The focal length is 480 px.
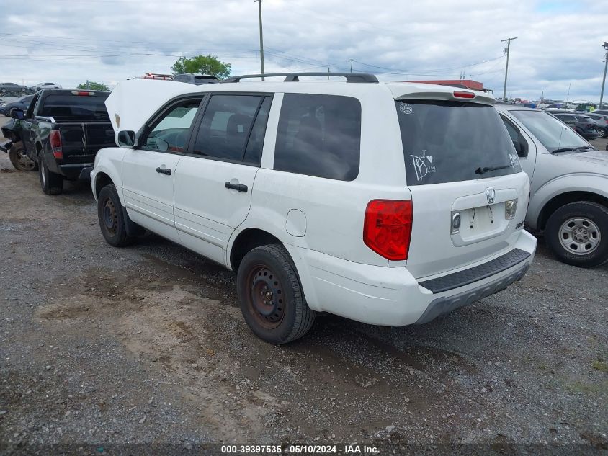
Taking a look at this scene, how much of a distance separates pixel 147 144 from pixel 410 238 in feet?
10.6

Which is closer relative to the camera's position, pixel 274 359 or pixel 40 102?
pixel 274 359

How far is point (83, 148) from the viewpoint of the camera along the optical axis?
8294 millimetres

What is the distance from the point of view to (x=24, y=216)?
752 centimetres

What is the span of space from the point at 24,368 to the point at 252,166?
83.0 inches

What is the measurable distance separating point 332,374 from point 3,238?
5166 millimetres

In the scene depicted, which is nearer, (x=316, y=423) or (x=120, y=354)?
(x=316, y=423)

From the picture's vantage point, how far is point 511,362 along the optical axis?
11.6 ft

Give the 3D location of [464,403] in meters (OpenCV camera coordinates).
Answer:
(1.02, 1.12, 3.04)

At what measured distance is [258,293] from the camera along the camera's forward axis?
12.0 ft

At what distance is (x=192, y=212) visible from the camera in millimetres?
4171

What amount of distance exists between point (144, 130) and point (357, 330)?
2977mm

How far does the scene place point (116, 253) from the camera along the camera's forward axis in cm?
575

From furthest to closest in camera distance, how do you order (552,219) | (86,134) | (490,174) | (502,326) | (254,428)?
(86,134) > (552,219) > (502,326) > (490,174) > (254,428)

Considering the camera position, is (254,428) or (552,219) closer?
(254,428)

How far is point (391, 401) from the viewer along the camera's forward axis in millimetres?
3043

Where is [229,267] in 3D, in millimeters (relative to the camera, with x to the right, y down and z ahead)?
(-619, 329, 3966)

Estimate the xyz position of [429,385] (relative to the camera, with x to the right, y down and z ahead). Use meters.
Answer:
(0.85, 1.06, 3.23)

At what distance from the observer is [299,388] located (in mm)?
3148

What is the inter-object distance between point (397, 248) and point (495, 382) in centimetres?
130

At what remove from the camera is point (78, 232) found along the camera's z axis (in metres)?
6.65

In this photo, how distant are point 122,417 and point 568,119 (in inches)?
943

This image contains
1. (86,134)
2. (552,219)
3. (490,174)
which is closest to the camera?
(490,174)
